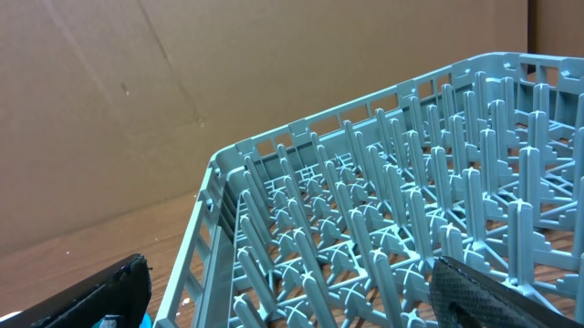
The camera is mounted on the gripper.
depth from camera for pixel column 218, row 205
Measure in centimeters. Looks like 41.0 cm.
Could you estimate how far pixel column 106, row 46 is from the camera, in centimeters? Roughly 52.6 cm.
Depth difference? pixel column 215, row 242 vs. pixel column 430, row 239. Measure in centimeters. I'd say 8.5 cm.
